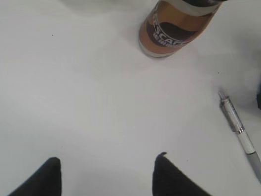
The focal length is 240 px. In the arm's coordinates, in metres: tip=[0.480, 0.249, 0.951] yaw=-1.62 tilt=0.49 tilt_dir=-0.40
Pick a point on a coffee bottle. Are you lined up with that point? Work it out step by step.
Coffee bottle: pixel (174, 25)
Spot straight below the gripper: (78, 147)
Error right in the image ≈ 0.088 m
Error up in the image ≈ 0.128 m
Image right, in the arm's axes = (cos(yaw), sin(yaw)) = (cos(-1.62), sin(-1.62)) = (-0.049, -0.999)
Image up, in the arm's axes = (-sin(yaw), cos(yaw)) = (0.999, -0.049)
Move = error right · image right + error up · image up = 0.088 · (-0.049, -0.999) + 0.128 · (0.999, -0.049) = (0.124, -0.094) m
Goal = tip + move = (0.480, 0.249) + (0.124, -0.094) = (0.604, 0.155) m
Length of the move = √(0.124² + (-0.094)²) = 0.156 m
Lined up (within 0.02 m)? 0.156 ≥ 0.02, so no
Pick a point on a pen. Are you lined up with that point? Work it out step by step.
Pen: pixel (241, 139)
Spot straight below the gripper: (78, 147)
Error right in the image ≈ 0.224 m
Error up in the image ≈ 0.013 m
Image right, in the arm's axes = (cos(yaw), sin(yaw)) = (cos(-1.62), sin(-1.62)) = (-0.049, -0.999)
Image up, in the arm's axes = (-sin(yaw), cos(yaw)) = (0.999, -0.049)
Move = error right · image right + error up · image up = 0.224 · (-0.049, -0.999) + 0.013 · (0.999, -0.049) = (0.002, -0.224) m
Goal = tip + move = (0.480, 0.249) + (0.002, -0.224) = (0.482, 0.025) m
Length of the move = √(0.002² + (-0.224)²) = 0.224 m
Lined up (within 0.02 m)? 0.224 ≥ 0.02, so no
